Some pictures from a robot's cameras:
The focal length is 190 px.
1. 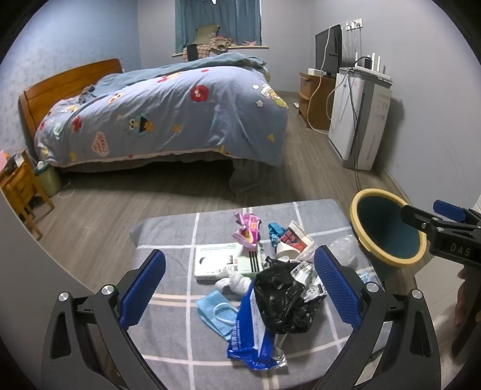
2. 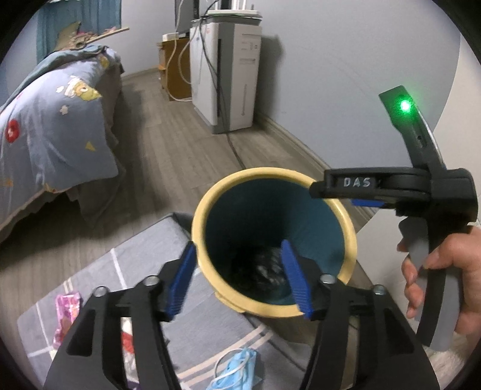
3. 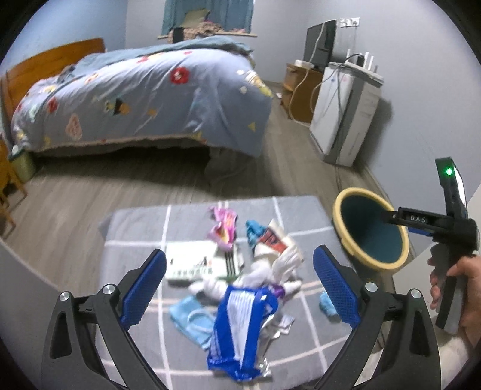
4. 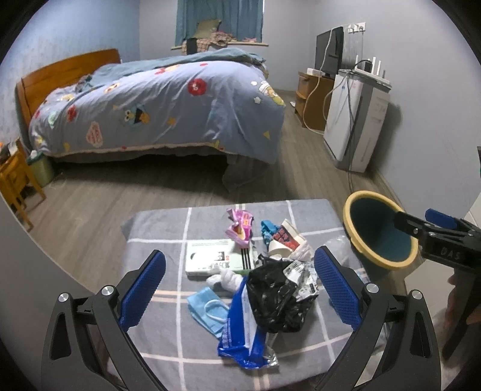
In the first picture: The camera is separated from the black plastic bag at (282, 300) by 196 millimeters.
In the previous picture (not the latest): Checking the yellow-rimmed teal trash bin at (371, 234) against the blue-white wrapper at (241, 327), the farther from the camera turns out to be the yellow-rimmed teal trash bin.
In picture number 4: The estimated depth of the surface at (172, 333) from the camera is 234 millimeters.
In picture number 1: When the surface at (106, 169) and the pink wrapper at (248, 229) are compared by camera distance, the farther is the surface at (106, 169).
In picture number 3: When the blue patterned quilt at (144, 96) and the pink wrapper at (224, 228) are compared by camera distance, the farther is the blue patterned quilt.
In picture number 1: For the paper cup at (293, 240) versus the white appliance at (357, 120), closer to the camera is the paper cup.
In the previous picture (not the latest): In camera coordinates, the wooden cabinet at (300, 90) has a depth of 1293 millimeters.
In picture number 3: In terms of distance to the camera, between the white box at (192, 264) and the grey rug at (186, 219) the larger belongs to the grey rug.
